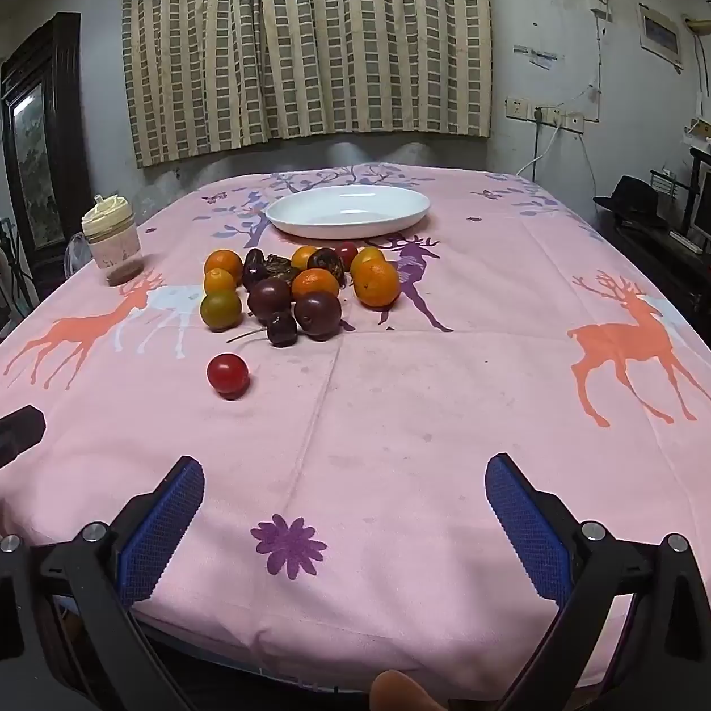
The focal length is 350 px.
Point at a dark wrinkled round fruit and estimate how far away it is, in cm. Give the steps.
Pixel: (316, 312)
Opposite edges: (294, 314), (340, 314)
Span in the image = 340 − 294 = 46 px
Physical span ≈ 3.8 cm
Distance from the camera = focal length × physical span / span in the image = 350 × 3.8 / 46 = 28.9 cm
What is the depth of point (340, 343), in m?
0.282
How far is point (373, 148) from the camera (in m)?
1.139
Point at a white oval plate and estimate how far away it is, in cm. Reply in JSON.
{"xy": [326, 213], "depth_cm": 55.8}
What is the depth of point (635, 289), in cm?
31.3
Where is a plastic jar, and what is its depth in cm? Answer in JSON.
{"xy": [109, 228], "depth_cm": 37.9}
